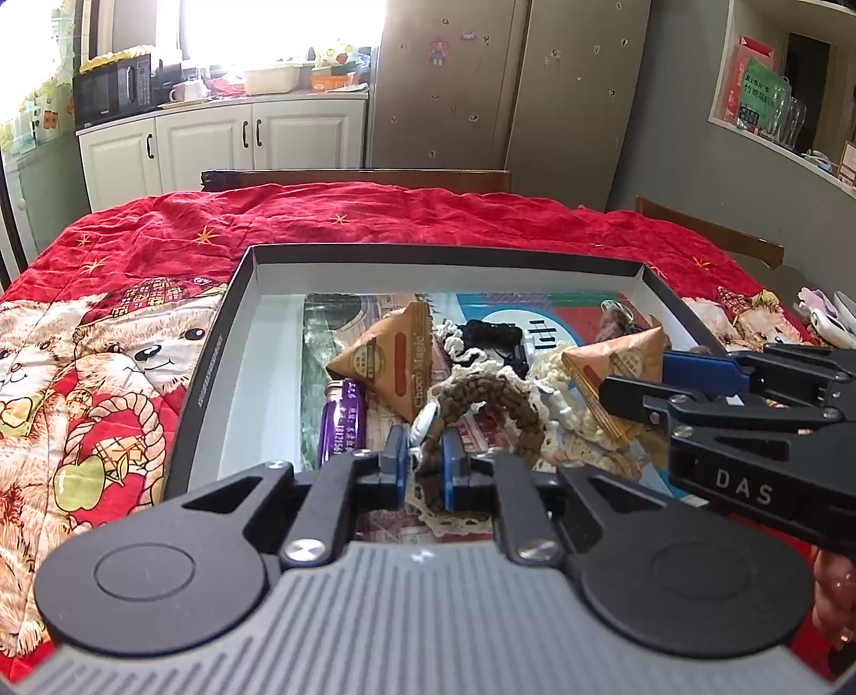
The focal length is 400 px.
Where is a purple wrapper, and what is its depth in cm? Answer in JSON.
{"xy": [343, 416], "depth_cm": 17.8}
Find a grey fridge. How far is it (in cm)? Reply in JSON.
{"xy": [527, 87], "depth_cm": 106.7}
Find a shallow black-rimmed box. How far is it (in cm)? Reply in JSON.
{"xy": [239, 421], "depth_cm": 18.5}
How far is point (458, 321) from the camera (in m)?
0.261
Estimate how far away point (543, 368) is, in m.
0.209
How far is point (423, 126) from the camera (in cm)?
112.2
